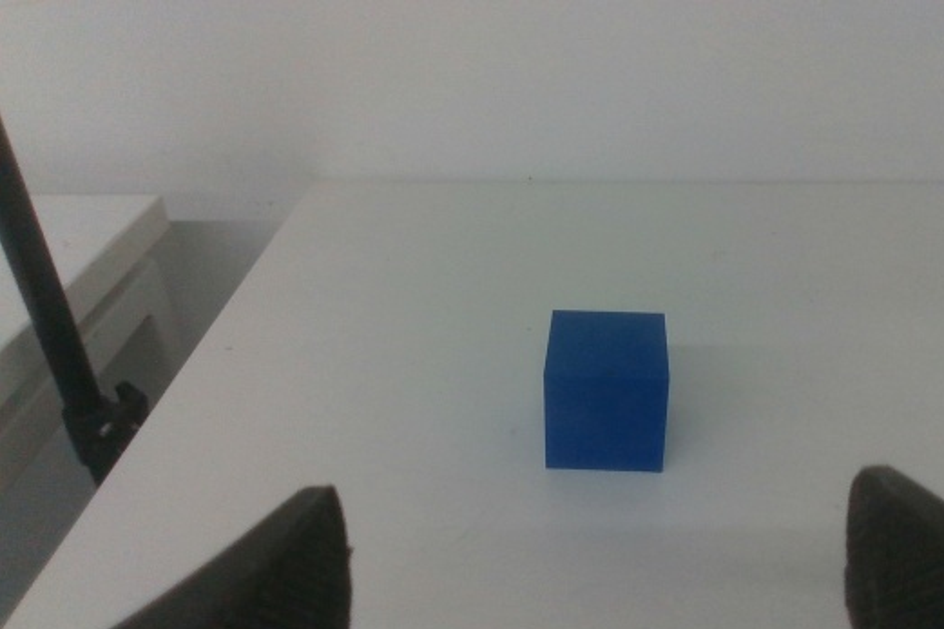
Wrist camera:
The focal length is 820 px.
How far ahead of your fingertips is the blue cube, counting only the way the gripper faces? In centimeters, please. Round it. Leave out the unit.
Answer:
20
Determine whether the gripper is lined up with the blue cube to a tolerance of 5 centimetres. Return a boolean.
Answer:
False
